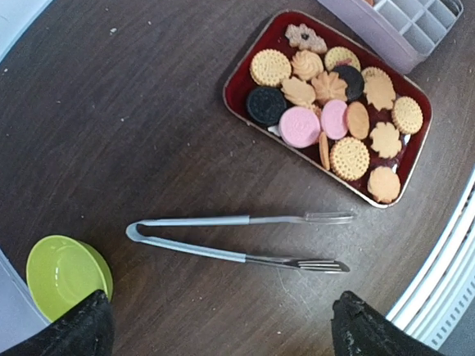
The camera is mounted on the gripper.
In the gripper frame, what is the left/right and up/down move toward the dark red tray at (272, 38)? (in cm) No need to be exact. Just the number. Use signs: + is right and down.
[+6, -10]
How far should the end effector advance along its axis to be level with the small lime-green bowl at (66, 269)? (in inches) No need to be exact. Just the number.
6
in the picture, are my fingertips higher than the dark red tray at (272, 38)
no
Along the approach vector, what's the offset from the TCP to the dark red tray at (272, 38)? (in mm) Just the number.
292
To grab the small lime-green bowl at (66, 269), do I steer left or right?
left
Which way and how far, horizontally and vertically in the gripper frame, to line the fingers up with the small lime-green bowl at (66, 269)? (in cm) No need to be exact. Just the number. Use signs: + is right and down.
[-19, +15]
